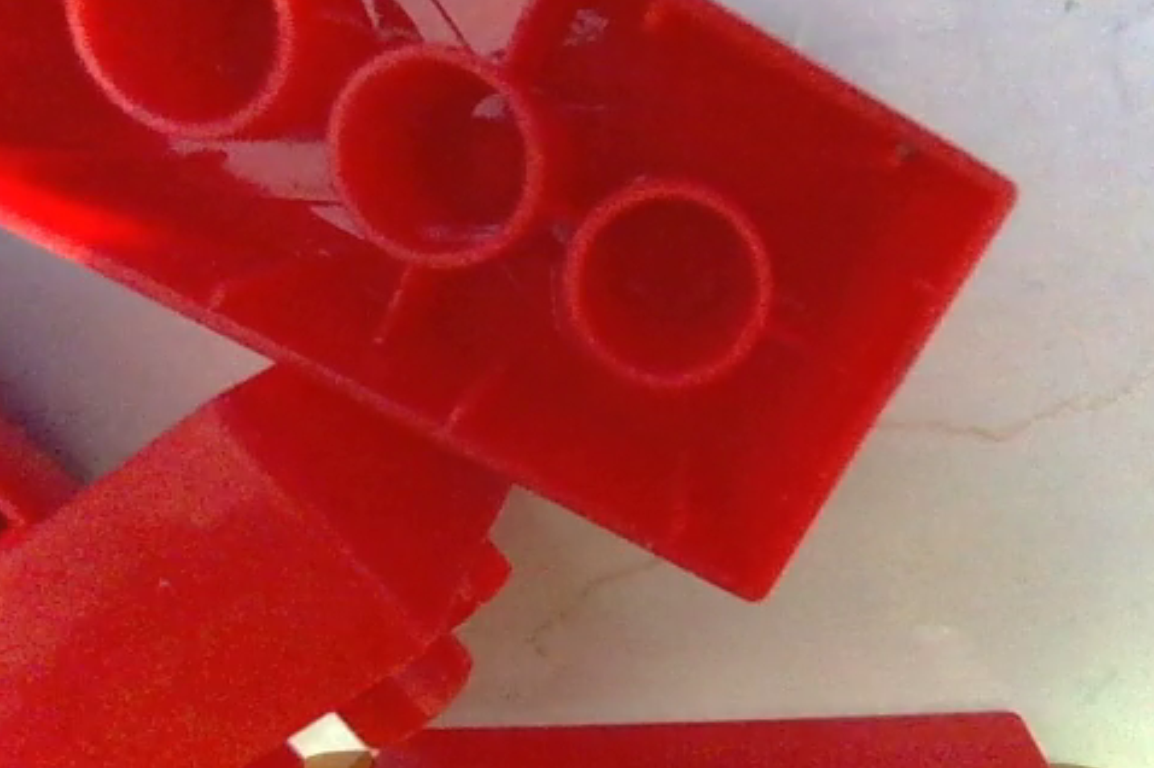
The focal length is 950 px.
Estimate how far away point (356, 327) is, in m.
0.061
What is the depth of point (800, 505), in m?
0.064
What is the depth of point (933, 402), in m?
0.085
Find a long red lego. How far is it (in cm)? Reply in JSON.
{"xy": [276, 568], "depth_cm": 5.5}
